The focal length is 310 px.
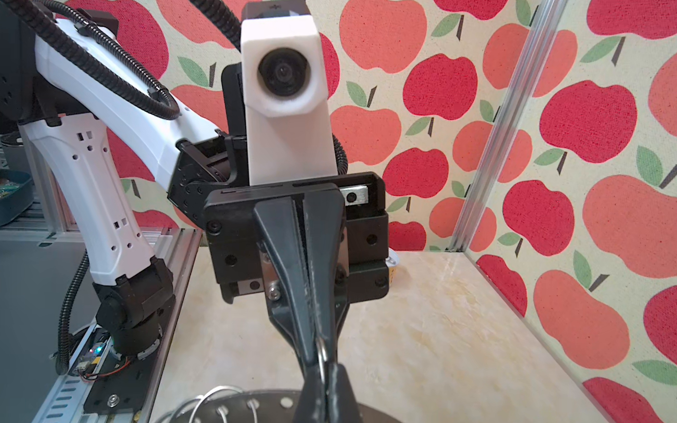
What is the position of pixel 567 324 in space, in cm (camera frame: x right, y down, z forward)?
(45.8, 21.2, 64.8)

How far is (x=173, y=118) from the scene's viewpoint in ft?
0.896

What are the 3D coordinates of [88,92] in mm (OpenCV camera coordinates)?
(-234, -104, 277)

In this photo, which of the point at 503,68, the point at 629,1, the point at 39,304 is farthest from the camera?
the point at 503,68

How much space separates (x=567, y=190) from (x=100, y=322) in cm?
85.5

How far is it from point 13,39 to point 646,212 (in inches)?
33.82

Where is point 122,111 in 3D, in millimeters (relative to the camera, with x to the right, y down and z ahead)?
(-199, -86, 273)

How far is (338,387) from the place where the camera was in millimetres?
81

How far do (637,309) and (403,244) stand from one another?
49.4cm

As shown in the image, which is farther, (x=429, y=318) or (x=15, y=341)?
(x=429, y=318)

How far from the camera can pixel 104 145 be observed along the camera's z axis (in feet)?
1.187

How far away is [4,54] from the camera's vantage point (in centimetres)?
27.4

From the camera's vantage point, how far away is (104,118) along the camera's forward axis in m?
0.284

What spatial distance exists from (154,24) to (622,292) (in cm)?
95.0

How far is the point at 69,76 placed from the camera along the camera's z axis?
0.903 feet

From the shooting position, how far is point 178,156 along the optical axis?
0.259 metres

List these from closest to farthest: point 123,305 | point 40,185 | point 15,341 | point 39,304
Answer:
point 123,305 < point 15,341 < point 39,304 < point 40,185

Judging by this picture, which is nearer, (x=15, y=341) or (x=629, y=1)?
(x=15, y=341)

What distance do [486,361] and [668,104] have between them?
494mm

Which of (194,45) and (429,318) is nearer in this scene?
(194,45)

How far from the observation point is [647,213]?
0.535 metres

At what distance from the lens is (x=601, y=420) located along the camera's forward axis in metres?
0.531

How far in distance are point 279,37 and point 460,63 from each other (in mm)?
709
